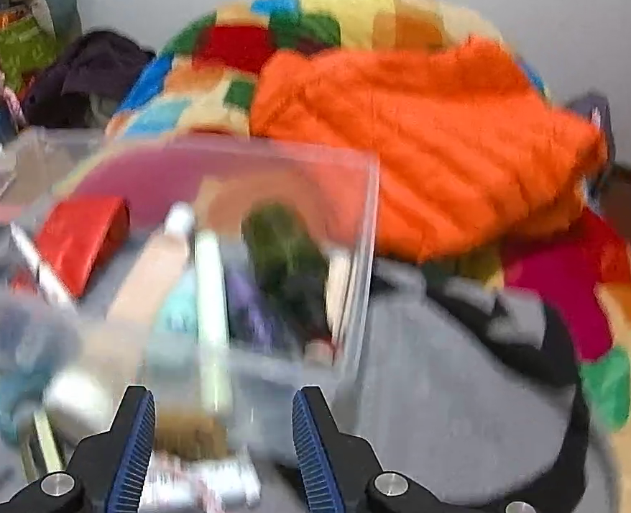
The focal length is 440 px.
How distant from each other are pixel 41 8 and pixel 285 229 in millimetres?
1804

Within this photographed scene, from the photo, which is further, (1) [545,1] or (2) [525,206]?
(1) [545,1]

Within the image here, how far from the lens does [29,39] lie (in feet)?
4.358

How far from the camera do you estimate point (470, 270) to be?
50.2 cm

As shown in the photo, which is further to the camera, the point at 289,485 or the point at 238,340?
the point at 238,340

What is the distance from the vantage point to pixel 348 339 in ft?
0.500

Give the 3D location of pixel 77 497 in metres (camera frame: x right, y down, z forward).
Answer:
(-0.041, 0.044, 0.063)

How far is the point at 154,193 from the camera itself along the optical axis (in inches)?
11.62

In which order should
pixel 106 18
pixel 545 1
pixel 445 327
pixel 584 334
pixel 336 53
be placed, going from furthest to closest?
1. pixel 106 18
2. pixel 545 1
3. pixel 336 53
4. pixel 584 334
5. pixel 445 327

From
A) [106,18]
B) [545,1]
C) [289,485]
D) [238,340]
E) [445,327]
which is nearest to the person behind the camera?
[289,485]

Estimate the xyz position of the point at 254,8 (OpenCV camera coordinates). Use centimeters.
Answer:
(-9.8, -50.4, 80.0)

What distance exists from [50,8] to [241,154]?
5.681 ft

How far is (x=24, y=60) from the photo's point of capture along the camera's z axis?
4.374ft

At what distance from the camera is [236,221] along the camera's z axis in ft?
0.977

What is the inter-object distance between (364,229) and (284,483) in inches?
4.71

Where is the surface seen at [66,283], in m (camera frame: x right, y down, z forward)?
(-0.152, 0.015, 0.243)

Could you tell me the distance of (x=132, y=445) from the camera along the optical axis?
8.4 cm

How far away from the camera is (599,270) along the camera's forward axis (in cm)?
51.5

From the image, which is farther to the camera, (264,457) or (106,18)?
(106,18)

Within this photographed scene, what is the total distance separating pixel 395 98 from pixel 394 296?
36.3 centimetres

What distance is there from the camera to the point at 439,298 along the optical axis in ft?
0.853

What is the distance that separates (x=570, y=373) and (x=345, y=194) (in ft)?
0.577

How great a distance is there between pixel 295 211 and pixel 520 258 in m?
0.345
